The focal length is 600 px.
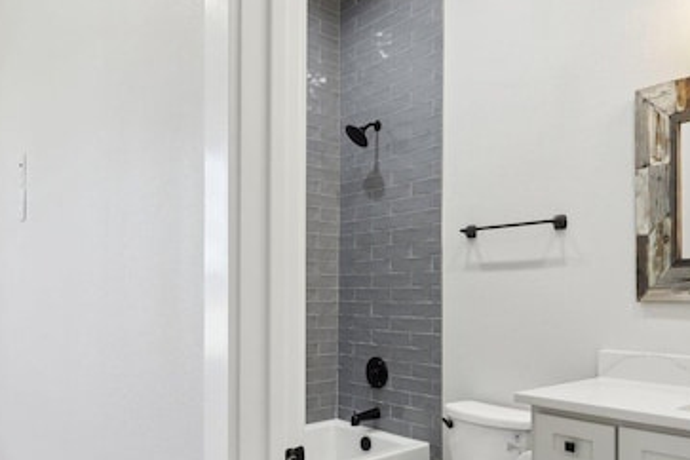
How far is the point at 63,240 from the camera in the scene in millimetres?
1784

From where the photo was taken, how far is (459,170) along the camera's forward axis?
2.71 meters

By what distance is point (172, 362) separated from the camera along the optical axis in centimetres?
114

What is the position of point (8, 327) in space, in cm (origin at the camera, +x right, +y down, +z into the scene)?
(-132, 39, 244)

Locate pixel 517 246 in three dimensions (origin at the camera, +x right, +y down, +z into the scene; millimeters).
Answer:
(712, 70, 2441)

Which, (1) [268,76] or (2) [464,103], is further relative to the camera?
(2) [464,103]

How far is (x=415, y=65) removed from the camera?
2997 mm

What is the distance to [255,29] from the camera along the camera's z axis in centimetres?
99

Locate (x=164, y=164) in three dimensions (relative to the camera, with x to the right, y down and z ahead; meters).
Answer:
(-0.35, -0.12, 1.22)

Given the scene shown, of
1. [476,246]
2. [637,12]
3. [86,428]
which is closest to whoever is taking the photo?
[86,428]

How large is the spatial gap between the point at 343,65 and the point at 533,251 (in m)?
1.65

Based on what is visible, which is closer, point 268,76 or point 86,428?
point 268,76

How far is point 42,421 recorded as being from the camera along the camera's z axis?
194cm

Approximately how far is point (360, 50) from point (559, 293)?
178cm

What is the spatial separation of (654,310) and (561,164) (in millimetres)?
661

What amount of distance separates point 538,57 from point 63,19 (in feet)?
5.47

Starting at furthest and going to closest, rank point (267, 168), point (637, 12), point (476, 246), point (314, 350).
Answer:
point (314, 350), point (476, 246), point (637, 12), point (267, 168)

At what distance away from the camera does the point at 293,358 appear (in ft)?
3.21

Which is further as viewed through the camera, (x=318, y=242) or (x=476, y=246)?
(x=318, y=242)

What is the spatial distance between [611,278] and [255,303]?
5.24 feet

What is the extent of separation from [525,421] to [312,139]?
1.87 meters

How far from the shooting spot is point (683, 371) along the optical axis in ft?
6.08

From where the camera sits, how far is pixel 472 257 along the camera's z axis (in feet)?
8.57
